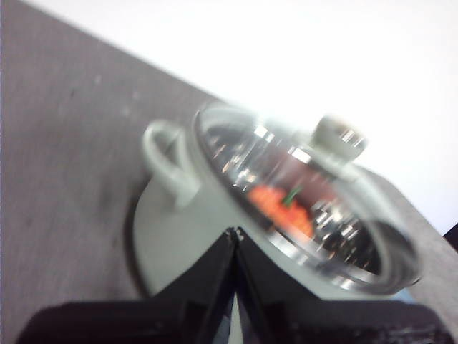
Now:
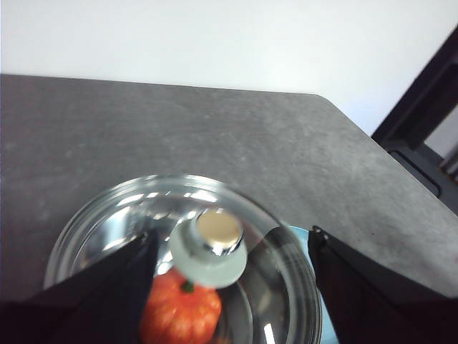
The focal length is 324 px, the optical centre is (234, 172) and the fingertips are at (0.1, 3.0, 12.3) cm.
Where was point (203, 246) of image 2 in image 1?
[335, 131]
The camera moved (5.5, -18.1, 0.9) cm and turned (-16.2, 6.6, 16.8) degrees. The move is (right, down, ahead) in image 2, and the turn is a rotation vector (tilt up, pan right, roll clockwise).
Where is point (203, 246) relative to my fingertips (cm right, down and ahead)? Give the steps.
Match in image 1: (335, 131)
Lens distortion: small
Corrected for the turn = (335, 131) rotated by (16.2, -6.6, -16.8) degrees = (272, 11)
Shift in y = 11 - 246 = -235 px
Pixels from centre = 11 - 172 = -161 px
Depth = (focal length · move down - pixels from centre · move ahead) / shift = (324 · (-18.1) - (-161) · 0.9) / (-235) = (-5864.4 - (-144.9)) / (-235) = -5719.5 / (-235) = 24.3 cm
Right of the camera = (x - centre x) · depth / focal length = (203 - 234) · 24.3 / 324 = -2.3 cm
Down from the camera = (y - centre y) · depth / focal length = (246 - 172) · 24.3 / 324 = 5.5 cm
Offset = (right, down, depth) - fingertips = (-2.3, 5.5, 24.3) - (0.1, 3.0, 12.3) = (-2.4, 2.5, 12.0) cm
Would closing now pinch that exact spot? no
